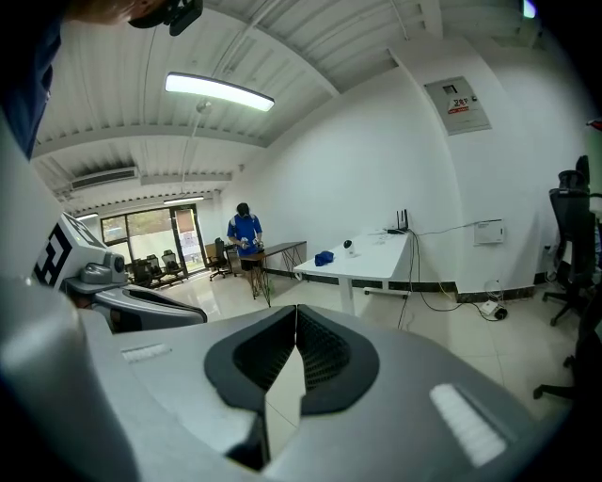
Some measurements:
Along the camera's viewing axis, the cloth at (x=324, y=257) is 2.8ft out.
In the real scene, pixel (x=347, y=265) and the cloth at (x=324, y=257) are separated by 0.5ft, point to point.
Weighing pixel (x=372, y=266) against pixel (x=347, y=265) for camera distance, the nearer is pixel (x=372, y=266).
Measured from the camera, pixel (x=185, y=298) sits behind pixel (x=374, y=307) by 3.4ft.
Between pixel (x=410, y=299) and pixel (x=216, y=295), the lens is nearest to pixel (x=410, y=299).
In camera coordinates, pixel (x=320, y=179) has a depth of 6.2ft.
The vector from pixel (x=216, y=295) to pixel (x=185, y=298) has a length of 2.6ft.
